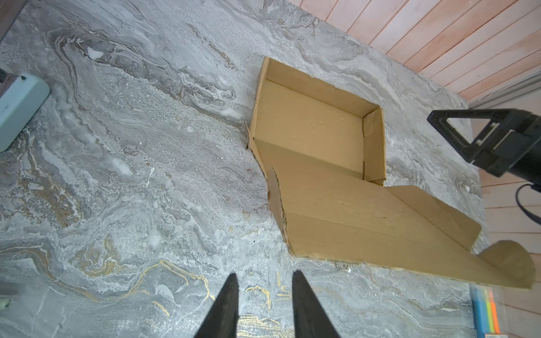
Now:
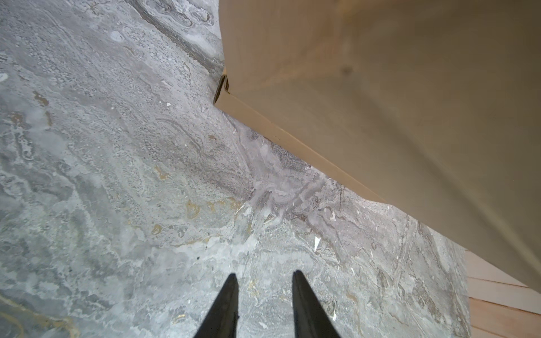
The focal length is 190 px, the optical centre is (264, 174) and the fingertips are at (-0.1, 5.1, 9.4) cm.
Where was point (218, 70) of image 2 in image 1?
[244, 126]
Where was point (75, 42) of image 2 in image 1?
[174, 140]
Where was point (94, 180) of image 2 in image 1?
[197, 208]
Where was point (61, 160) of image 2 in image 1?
[182, 202]
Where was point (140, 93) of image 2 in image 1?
[207, 157]
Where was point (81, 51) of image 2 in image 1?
[177, 144]
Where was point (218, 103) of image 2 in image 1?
[249, 149]
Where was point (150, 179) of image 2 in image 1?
[221, 203]
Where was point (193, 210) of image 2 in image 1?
[246, 215]
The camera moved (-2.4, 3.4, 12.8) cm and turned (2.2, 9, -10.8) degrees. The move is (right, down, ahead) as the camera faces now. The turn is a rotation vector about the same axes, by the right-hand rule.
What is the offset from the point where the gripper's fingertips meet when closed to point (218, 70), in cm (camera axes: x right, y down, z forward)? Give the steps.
Same point in image 1: (244, 126)
Lens distortion: small
Corrected for the turn = (244, 126) rotated by (-2.2, -9, 10.8) degrees = (223, 127)
Parallax in y = 127 − 70 = 57 px
Pixels from centre = 127 − 174 = -47 px
Depth = (focal length × move down − pixels from centre × move ahead) ÷ parallax = (190 × 3.4 − (-47) × 12.8) ÷ 57 = (646 − (-601.6)) ÷ 57 = 1247.6 ÷ 57 = 21.9 cm
Right of the camera ≈ -5.4 cm
Down from the camera ≈ -11.2 cm
From the fingertips = (right, down, depth) − fingertips = (-5.4, -11.2, 21.9) − (-0.1, 5.1, 9.4) = (-5.3, -16.3, 12.5) cm
Between the fingers? no
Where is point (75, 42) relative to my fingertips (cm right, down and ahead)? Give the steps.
Same point in image 1: (174, 140)
Lens distortion: small
Corrected for the turn = (174, 140) rotated by (-2.2, -9, 10.8) degrees = (144, 124)
Parallax in y = 124 − 42 = 82 px
Pixels from centre = 124 − 174 = -50 px
Depth = (focal length × move down − pixels from centre × move ahead) ÷ parallax = (190 × 3.4 − (-50) × 12.8) ÷ 82 = (646 − (-640)) ÷ 82 = 1286 ÷ 82 = 15.7 cm
Right of the camera ≈ -15.6 cm
Down from the camera ≈ -10.3 cm
From the fingertips = (right, down, depth) − fingertips = (-15.6, -10.3, 15.7) − (-0.1, 5.1, 9.4) = (-15.5, -15.4, 6.3) cm
Between the fingers? no
